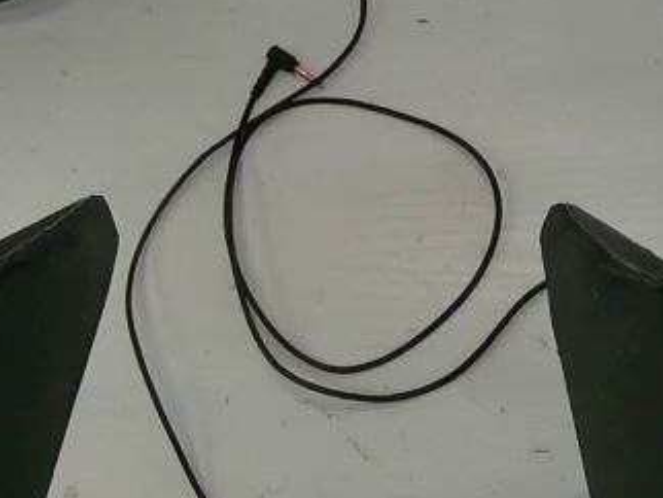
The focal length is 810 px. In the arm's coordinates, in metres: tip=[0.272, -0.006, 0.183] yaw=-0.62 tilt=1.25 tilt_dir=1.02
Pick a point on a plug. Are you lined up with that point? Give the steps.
Plug: pixel (283, 66)
Going straight down, the gripper lands at: (432, 326)
Error right in the image ≈ -0.061 m
Error up in the image ≈ 0.108 m
Image right, in the arm's axes = (cos(yaw), sin(yaw)) = (cos(-0.62), sin(-0.62)) = (0.814, -0.581)
Image up, in the arm's axes = (-sin(yaw), cos(yaw)) = (0.581, 0.814)
Move = error right × image right + error up × image up = -0.061 × (0.814, -0.581) + 0.108 × (0.581, 0.814) = (0.013, 0.123) m
Goal = tip + move = (0.272, -0.006) + (0.013, 0.123) = (0.285, 0.117) m
Distance to move = √(0.013² + 0.123²) = 0.124 m
Lined up (within 0.02 m)? 0.124 ≥ 0.02, so no
